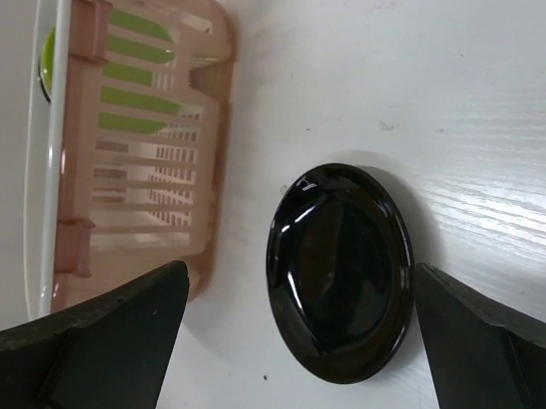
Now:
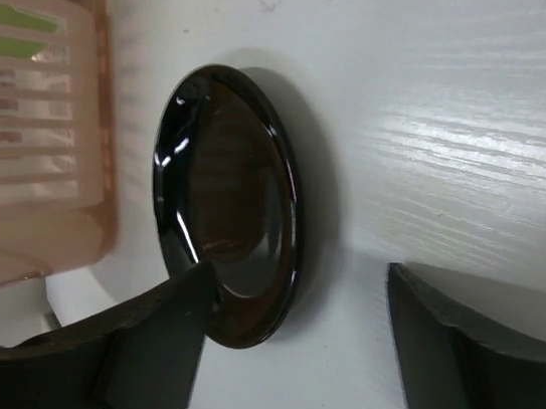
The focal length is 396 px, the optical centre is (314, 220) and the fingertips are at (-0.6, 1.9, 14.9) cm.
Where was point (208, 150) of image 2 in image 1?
[322, 223]
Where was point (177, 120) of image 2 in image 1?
[300, 198]
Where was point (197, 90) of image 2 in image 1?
[323, 180]
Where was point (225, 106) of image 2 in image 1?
[347, 193]
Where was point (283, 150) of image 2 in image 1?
[399, 228]
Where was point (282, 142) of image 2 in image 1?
[398, 223]
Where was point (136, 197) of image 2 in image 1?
[235, 250]
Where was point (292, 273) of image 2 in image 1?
[401, 328]
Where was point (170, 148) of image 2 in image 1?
[290, 218]
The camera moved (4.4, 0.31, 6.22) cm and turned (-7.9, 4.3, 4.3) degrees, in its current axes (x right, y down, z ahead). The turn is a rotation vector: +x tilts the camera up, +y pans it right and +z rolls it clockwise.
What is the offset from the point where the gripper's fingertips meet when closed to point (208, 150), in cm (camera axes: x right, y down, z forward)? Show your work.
Same point in image 1: (322, 223)
Lens distortion: small
Corrected for the turn = (322, 223) rotated by (7.9, -4.3, -4.3) degrees = (290, 169)
Disparity in x = 290 − 208 = 82 px
Pixels from centre = 290 − 314 = -24 px
Depth = (focal length × move right − pixels from centre × move ahead) ÷ disparity = (396 × 4.4 − (-24) × 6.22) ÷ 82 = (1742.4 − (-149.28)) ÷ 82 = 1891.68 ÷ 82 = 23.1 cm
Right of the camera = (x − centre x) × depth ÷ focal length = (208 − 314) × 23.1 ÷ 396 = -6.2 cm
Down from the camera = (y − centre y) × depth ÷ focal length = (150 − 220) × 23.1 ÷ 396 = -4.1 cm
From the fingertips = (right, down, depth) − fingertips = (-6.2, -4.1, 23.1) − (-0.6, 1.9, 14.9) = (-5.6, -6.0, 8.2) cm
Would the fingertips close on that exact spot? no
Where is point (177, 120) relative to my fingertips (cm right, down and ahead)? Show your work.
Same point in image 1: (300, 198)
Lens distortion: small
Corrected for the turn = (300, 198) rotated by (7.9, -4.3, -4.3) degrees = (266, 144)
Disparity in x = 266 − 177 = 89 px
Pixels from centre = 266 − 314 = -48 px
Depth = (focal length × move right − pixels from centre × move ahead) ÷ disparity = (396 × 4.4 − (-48) × 6.22) ÷ 89 = (1742.4 − (-298.56)) ÷ 89 = 2040.96 ÷ 89 = 22.9 cm
Right of the camera = (x − centre x) × depth ÷ focal length = (177 − 314) × 22.9 ÷ 396 = -7.9 cm
Down from the camera = (y − centre y) × depth ÷ focal length = (120 − 220) × 22.9 ÷ 396 = -5.8 cm
From the fingertips = (right, down, depth) − fingertips = (-7.9, -5.8, 22.9) − (-0.6, 1.9, 14.9) = (-7.3, -7.7, 8.0) cm
Would the fingertips close on that exact spot? no
